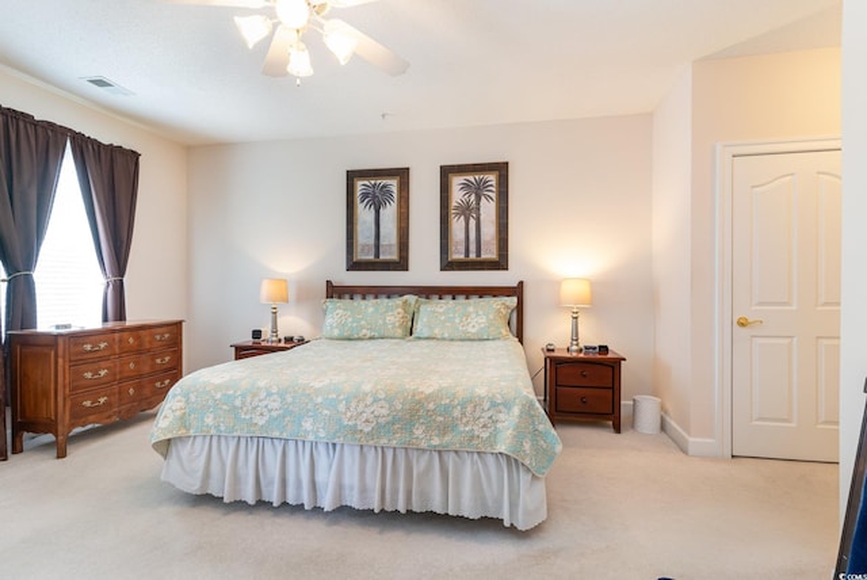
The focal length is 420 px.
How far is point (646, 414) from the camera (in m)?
3.434
